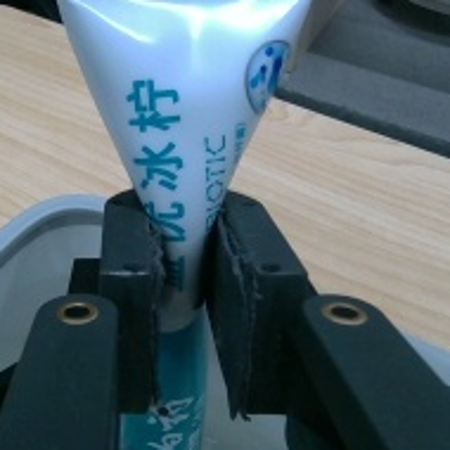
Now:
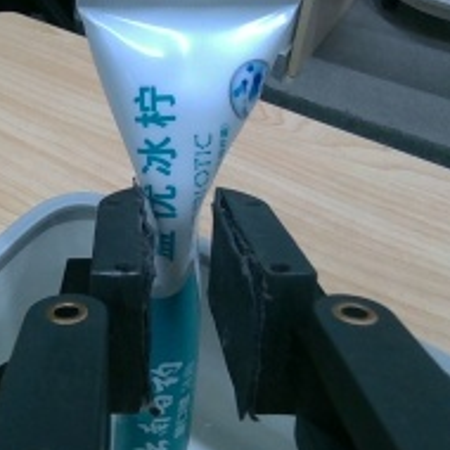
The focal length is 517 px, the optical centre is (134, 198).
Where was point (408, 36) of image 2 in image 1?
[404, 30]
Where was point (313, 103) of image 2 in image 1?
[310, 98]
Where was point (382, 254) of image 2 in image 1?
[396, 255]
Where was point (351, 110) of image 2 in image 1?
[348, 104]
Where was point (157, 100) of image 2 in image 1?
moved
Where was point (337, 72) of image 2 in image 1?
[333, 66]
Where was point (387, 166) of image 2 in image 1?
[397, 162]
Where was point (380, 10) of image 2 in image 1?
[375, 4]
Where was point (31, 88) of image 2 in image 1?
[22, 84]
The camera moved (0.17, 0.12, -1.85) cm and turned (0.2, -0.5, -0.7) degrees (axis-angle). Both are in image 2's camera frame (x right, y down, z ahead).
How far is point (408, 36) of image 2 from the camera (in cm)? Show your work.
Same point in image 1: (404, 30)
Lens distortion: small
Corrected for the turn = (404, 30) rotated by (-0.2, 0.5, 0.7) degrees = (411, 35)
Parallax in x = 411 − 408 = 3 px, too small to triangulate
Depth by eye ≈ 159.5 cm
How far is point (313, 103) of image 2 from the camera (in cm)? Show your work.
Same point in image 1: (310, 98)
Lens distortion: small
Corrected for the turn = (310, 98) rotated by (-0.2, 0.5, 0.7) degrees = (316, 102)
Parallax in x = 316 − 313 = 3 px, too small to triangulate
Depth by eye ≈ 137.8 cm
